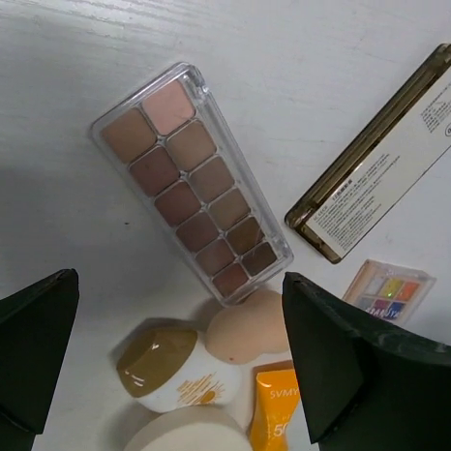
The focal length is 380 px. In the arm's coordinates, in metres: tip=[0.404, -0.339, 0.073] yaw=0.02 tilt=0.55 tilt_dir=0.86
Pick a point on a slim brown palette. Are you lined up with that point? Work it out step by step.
Slim brown palette: at (167, 139)
Going straight down, the gripper lands at: (142, 223)
Gap right in the picture ~ 0.014 m
Gap up in the picture ~ 0.043 m
Picture right, in the arm's axes = (cos(yaw), sin(yaw)) = (cos(0.02), sin(0.02)) = (1.000, 0.020)
Picture up, in the arm's axes = (-sin(yaw), cos(yaw)) = (-0.020, 1.000)
Move = gap right * picture right + gap up * picture up = 0.014 * (1.000, 0.020) + 0.043 * (-0.020, 1.000) = (0.013, 0.043) m
Target = tip + move = (0.404, -0.339) + (0.013, 0.043) = (0.417, -0.296) m
Distance to move = sqrt(0.013**2 + 0.043**2) = 0.045 m
Lined up (within 0.02 m)? 0.045 >= 0.02, so no
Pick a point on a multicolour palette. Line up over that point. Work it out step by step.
Multicolour palette: at (387, 290)
Going straight down, the gripper lands at: (142, 223)
Gap right in the picture ~ 0.179 m
Gap up in the picture ~ -0.083 m
Picture right, in the arm's axes = (cos(yaw), sin(yaw)) = (cos(0.02), sin(0.02)) = (1.000, 0.020)
Picture up, in the arm's axes = (-sin(yaw), cos(yaw)) = (-0.020, 1.000)
Move = gap right * picture right + gap up * picture up = 0.179 * (1.000, 0.020) + (-0.083) * (-0.020, 1.000) = (0.181, -0.079) m
Target = tip + move = (0.404, -0.339) + (0.181, -0.079) = (0.585, -0.418) m
Distance to move = sqrt(0.181**2 + (-0.079)**2) = 0.197 m
Lined up before the move (within 0.02 m)? 0.197 >= 0.02, so no
